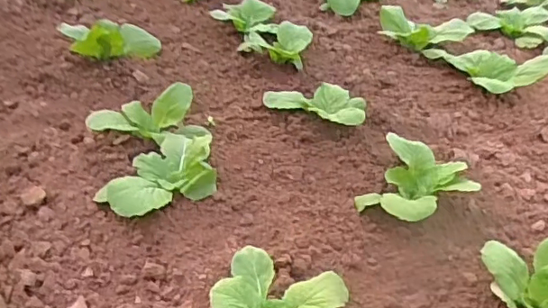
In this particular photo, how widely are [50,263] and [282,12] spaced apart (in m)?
1.03

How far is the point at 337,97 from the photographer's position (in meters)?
1.16

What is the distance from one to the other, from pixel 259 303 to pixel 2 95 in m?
0.70

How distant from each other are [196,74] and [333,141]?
0.38 m

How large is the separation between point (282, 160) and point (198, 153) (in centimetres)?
20.3

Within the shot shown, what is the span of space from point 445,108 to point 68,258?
88.5cm

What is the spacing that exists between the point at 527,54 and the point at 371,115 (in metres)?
0.58

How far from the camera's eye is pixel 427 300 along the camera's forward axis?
821 mm

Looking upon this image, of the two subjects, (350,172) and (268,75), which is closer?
(350,172)

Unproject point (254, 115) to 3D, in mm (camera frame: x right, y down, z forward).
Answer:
(-41, -80, 1141)

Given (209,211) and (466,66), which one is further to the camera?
(466,66)

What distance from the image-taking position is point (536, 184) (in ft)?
3.52

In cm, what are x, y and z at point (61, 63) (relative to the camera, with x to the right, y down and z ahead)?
(-46.1, -19.7, 118.5)

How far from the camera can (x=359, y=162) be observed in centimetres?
106.3

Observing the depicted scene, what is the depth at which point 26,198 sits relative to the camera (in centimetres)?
85.3

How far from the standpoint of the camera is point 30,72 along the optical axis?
3.789 feet

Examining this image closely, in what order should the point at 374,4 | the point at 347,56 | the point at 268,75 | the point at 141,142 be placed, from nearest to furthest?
the point at 141,142 → the point at 268,75 → the point at 347,56 → the point at 374,4

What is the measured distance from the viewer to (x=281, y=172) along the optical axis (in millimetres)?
1019

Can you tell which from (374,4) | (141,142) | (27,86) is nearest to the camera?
(141,142)

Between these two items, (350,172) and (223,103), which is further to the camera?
(223,103)

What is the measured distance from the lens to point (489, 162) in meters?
1.10

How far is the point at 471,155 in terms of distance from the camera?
1.12 m

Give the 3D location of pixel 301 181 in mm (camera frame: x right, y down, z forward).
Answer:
(51, 51, 1017)
